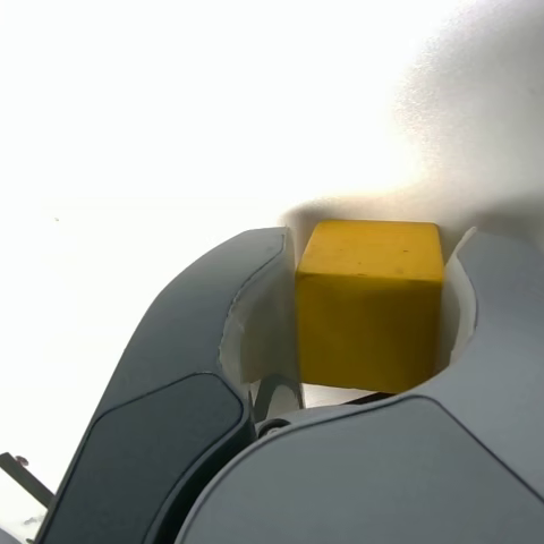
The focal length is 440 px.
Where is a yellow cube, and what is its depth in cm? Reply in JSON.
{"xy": [368, 274], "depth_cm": 11.7}
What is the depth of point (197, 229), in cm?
16.8
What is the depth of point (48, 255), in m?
0.191
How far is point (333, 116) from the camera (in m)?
0.137
